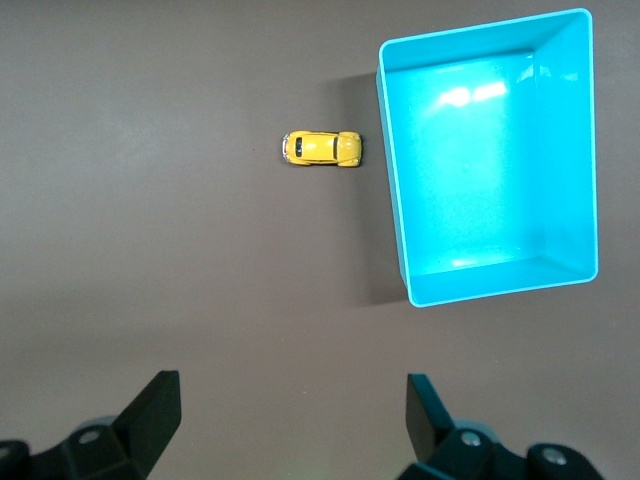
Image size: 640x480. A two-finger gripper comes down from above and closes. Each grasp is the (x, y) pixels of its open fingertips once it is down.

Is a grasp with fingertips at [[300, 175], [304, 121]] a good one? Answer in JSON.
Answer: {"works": true}

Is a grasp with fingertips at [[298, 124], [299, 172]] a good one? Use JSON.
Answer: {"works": true}

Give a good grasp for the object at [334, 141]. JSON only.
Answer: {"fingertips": [[322, 126], [322, 170]]}

